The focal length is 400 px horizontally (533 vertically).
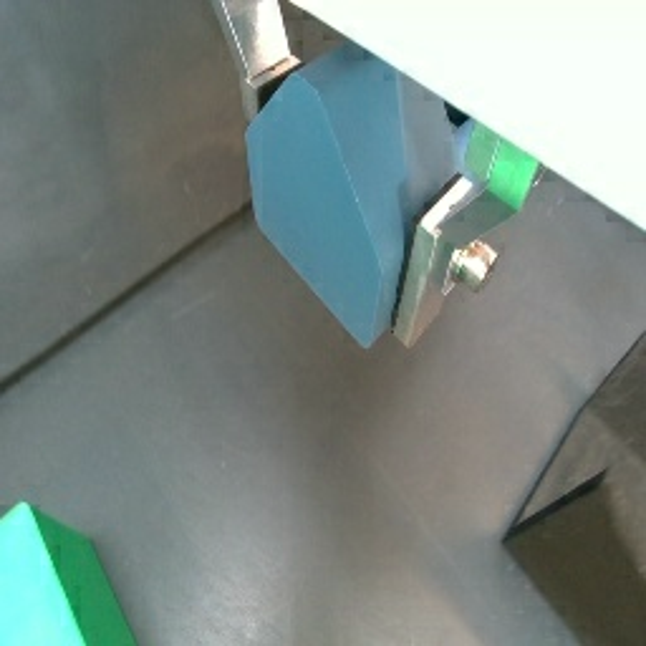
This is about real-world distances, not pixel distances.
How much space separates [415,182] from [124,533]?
172 millimetres

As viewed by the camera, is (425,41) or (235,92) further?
(235,92)

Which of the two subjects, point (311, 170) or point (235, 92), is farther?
point (235, 92)

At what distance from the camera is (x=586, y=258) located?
0.263m

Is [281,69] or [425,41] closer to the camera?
[425,41]

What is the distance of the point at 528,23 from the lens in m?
0.062

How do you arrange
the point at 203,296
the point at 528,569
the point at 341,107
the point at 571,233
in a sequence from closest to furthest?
1. the point at 341,107
2. the point at 528,569
3. the point at 203,296
4. the point at 571,233

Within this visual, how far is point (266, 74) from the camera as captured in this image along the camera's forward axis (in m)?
0.147

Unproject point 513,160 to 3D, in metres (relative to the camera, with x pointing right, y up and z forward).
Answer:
(0.047, 0.030, 0.093)

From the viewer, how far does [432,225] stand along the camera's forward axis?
0.109m

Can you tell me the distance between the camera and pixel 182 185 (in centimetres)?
24.0

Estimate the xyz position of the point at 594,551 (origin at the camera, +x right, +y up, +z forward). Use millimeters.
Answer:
(99, -60, 139)

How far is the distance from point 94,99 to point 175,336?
106 mm

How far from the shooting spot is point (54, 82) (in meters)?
0.202

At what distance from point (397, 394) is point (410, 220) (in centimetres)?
11.0

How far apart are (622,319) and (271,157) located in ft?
0.772

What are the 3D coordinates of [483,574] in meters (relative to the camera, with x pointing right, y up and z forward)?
(0.078, -0.086, 0.181)

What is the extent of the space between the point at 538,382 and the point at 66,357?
0.267 m

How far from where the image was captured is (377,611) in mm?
174

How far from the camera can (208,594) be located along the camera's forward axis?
0.571 ft

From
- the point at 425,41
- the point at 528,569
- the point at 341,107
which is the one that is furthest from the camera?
the point at 528,569

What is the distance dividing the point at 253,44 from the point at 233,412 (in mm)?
132

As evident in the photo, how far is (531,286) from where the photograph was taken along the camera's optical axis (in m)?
0.252
